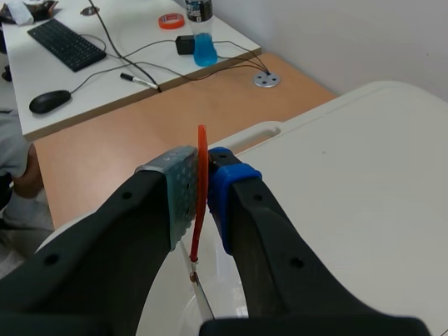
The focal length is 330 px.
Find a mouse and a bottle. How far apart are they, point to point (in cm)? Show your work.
Mouse: at (50, 100), depth ≈ 84.4 cm
Bottle: at (198, 2), depth ≈ 82.3 cm
Gap across the image ≈ 46.1 cm
Depth gap = 84.4 - 82.3 = 2.1 cm
Distance = √(gap across the image² + depth gap²) = √(46.1² + 2.1²) = 46.1 cm
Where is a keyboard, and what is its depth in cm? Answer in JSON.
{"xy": [71, 47], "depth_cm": 105.8}
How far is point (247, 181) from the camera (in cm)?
10.2
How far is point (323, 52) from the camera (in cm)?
81.4
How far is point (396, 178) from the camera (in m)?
0.36
